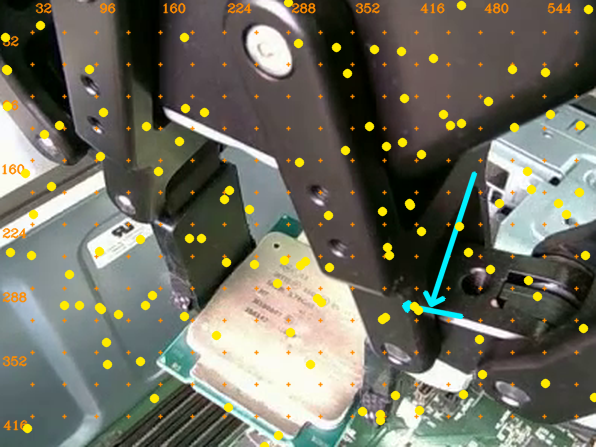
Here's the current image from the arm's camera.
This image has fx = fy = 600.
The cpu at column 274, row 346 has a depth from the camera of 0.145 metres.
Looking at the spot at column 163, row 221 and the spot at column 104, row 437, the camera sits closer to the spot at column 163, row 221.
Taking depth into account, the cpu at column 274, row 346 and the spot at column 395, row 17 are 0.097 metres apart.
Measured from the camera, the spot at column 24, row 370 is 0.247 metres away.
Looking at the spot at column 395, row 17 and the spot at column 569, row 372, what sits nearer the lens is the spot at column 395, row 17.
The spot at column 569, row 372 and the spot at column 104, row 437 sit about 0.262 metres from each other.
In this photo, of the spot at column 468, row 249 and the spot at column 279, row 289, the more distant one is the spot at column 279, row 289.
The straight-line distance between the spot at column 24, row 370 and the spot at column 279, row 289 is 0.146 metres.
